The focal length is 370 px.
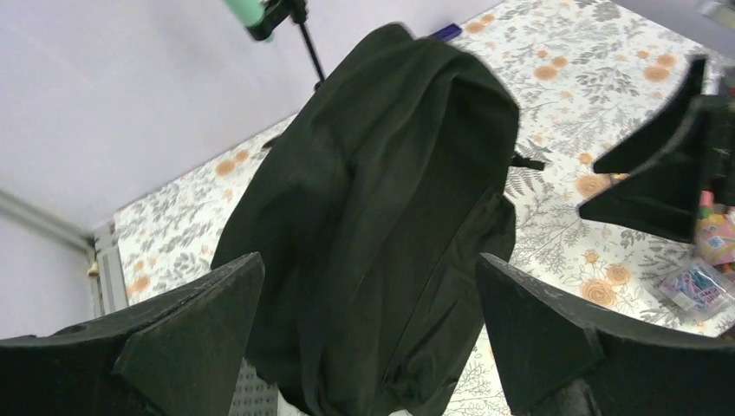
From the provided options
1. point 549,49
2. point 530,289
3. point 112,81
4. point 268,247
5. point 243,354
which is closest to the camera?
point 530,289

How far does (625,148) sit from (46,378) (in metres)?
0.42

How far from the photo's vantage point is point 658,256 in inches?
19.78

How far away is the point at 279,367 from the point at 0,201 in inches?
24.69

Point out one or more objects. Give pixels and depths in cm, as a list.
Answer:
- bag [381, 217]: 18.3 cm

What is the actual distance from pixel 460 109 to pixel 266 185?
0.14 metres

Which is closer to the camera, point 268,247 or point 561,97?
point 268,247

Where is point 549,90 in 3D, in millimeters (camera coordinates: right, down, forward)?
(332, -225, 684)

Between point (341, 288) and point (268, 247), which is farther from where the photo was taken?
point (268, 247)

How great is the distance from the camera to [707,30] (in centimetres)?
67.2

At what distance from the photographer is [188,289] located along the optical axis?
0.10 m

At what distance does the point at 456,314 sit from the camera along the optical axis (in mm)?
350

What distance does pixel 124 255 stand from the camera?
674 millimetres

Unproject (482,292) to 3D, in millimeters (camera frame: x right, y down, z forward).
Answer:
(41, 30, 137)

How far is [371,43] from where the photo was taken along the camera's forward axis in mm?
224

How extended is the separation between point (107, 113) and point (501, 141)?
605mm

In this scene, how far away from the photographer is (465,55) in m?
0.22

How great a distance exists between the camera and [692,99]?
0.994 ft
